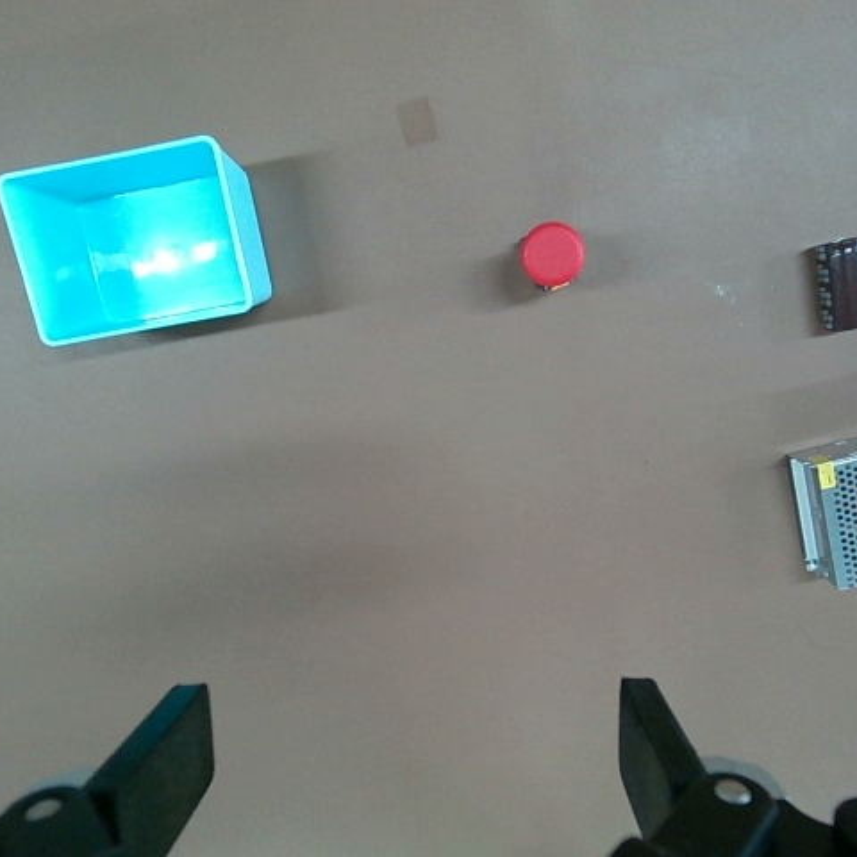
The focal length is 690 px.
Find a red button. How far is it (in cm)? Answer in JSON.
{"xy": [554, 245], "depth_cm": 42.3}
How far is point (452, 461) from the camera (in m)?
0.531
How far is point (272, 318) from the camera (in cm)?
51.3
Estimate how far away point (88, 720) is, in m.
0.588
